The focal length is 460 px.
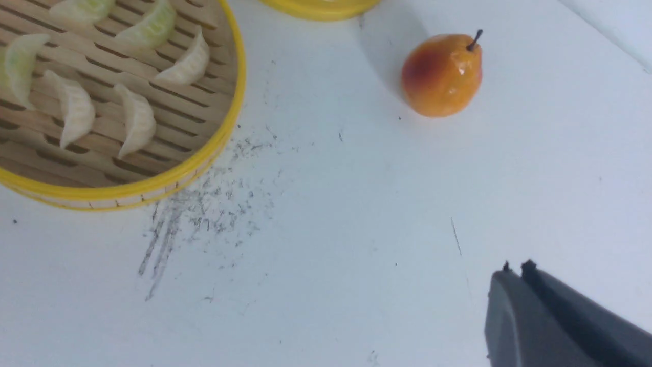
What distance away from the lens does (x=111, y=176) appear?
366 millimetres

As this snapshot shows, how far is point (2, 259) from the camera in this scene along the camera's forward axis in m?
0.362

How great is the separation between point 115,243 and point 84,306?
53 mm

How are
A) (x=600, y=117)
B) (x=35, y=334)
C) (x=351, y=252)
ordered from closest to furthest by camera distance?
(x=35, y=334), (x=351, y=252), (x=600, y=117)

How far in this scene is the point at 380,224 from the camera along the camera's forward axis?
1.497ft

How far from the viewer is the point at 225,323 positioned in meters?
0.395

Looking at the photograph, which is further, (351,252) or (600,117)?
(600,117)

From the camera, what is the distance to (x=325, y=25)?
0.489m

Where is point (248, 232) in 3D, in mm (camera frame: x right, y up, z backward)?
(-69, -44, -418)

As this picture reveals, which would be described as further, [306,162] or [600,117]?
[600,117]

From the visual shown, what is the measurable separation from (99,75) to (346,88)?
226 mm

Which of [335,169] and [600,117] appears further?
[600,117]

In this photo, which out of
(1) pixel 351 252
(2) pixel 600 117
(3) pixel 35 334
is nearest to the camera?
(3) pixel 35 334

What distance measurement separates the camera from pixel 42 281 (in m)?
0.366

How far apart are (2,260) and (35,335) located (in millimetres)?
63

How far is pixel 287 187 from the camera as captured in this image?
43.8 centimetres

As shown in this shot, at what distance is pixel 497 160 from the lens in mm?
513

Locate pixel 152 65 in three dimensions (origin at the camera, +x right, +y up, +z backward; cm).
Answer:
(-14.5, 9.8, -39.4)

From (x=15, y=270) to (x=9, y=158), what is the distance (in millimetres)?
87

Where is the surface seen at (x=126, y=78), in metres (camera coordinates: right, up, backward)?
(-0.163, 0.086, -0.386)

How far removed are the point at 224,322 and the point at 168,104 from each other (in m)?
0.189

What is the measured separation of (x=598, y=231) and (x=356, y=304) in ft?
1.007

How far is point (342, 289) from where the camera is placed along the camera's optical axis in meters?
0.430
